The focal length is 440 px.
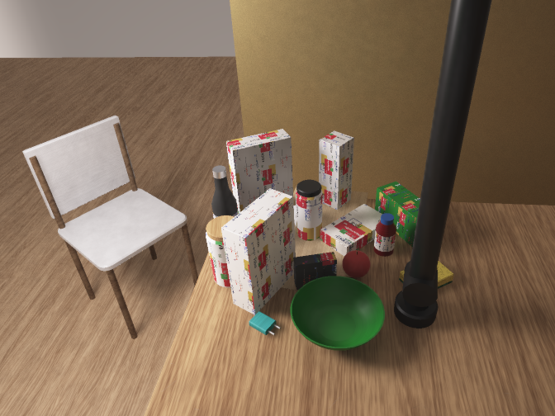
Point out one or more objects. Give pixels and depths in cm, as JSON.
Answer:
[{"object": "box", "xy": [260, 166], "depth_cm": 113.9}, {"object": "bowl", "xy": [337, 313], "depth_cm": 94.0}]

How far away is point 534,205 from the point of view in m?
1.212

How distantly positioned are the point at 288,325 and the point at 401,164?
80.7cm

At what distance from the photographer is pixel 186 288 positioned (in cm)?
229.0

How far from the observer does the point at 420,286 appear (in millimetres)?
839

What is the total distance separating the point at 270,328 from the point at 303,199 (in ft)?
1.038

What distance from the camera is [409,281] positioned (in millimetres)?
853

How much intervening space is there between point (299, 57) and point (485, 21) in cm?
82.2

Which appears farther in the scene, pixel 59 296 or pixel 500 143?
pixel 59 296

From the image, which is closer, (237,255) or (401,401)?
(401,401)

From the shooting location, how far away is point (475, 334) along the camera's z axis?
882 millimetres

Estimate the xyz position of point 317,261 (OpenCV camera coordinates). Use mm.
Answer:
(87, 117, 968)

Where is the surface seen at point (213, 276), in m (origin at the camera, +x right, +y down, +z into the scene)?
(-0.149, 0.159, 1.036)

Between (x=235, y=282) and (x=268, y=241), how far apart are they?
11.6cm

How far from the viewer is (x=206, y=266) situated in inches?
42.73

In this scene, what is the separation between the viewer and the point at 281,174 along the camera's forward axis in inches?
46.34

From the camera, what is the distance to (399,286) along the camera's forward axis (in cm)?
99.7

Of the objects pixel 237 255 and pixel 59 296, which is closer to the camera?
pixel 237 255
